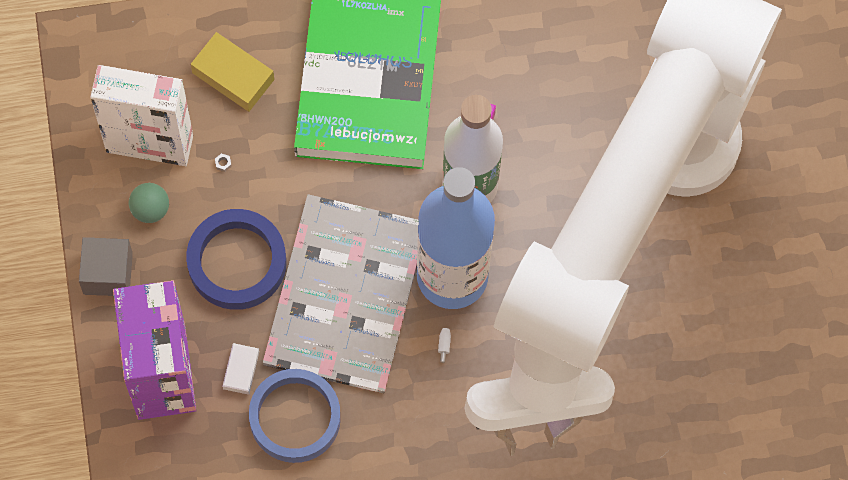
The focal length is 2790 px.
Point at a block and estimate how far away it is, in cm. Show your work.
Position in the image: (104, 265)
Endpoints: (104, 295), (107, 238)
Apparent span = √((107 - 104)² + (295 - 238)²) = 57 px
True span ≈ 6.2 cm
Depth = focal length × true span / apparent span = 2790 × 6.2 / 57 = 303.5 cm
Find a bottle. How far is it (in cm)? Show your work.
Position in the image: (454, 242)
Endpoints: (418, 236), (492, 239)
Apparent span = √((492 - 418)² + (239 - 236)²) = 74 px
True span ≈ 7.3 cm
Depth = focal length × true span / apparent span = 2790 × 7.3 / 74 = 275.2 cm
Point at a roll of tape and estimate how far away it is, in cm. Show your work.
Position in the image: (236, 222)
Endpoints: (236, 209), (236, 309)
Apparent span = 309 - 209 = 100 px
True span ≈ 10.8 cm
Depth = focal length × true span / apparent span = 2790 × 10.8 / 100 = 301.3 cm
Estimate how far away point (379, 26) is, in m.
3.001
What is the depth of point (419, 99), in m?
2.976
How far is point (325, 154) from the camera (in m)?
2.977
